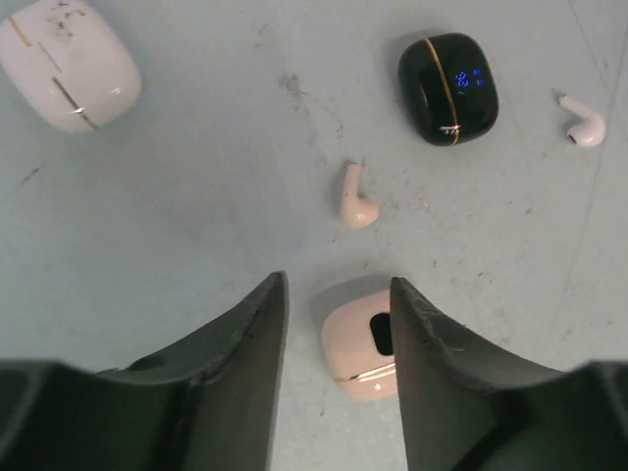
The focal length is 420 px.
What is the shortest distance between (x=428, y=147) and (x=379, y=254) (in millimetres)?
61

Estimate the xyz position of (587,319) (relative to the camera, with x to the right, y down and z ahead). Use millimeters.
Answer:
(149, 46, 218)

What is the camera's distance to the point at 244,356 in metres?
0.116

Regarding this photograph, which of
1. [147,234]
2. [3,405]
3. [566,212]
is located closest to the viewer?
[3,405]

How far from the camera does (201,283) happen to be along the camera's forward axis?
0.198 metres

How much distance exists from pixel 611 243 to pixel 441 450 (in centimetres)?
19.3

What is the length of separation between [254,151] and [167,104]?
0.149ft

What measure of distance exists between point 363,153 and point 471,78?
0.202 ft

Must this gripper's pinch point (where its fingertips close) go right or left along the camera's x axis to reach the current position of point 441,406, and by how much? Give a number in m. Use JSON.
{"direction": "right", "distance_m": 0.021}

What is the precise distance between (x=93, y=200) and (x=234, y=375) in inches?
5.12

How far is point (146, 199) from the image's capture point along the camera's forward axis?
0.649ft

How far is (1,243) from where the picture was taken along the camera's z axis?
0.624 ft

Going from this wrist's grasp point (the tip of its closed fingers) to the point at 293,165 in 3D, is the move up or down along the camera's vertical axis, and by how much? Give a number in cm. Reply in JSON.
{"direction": "up", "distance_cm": 5.2}

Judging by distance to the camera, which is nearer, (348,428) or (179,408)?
(179,408)

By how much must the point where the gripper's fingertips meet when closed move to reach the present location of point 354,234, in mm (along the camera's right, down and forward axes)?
(12, -19, 58)

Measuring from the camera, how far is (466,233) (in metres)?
0.213

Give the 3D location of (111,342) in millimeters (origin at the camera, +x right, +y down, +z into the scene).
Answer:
(-89, 48, 192)

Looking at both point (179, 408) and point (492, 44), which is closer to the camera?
point (179, 408)

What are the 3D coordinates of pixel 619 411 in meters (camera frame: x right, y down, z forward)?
(0.030, 0.017, 0.039)

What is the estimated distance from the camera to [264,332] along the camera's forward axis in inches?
6.12

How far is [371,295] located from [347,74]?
111 mm

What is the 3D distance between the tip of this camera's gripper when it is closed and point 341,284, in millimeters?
56

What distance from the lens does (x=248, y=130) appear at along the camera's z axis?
205 mm

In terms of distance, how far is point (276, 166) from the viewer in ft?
0.673

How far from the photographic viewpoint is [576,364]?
21.6 cm

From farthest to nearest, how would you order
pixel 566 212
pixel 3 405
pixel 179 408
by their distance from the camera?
pixel 566 212 > pixel 179 408 > pixel 3 405
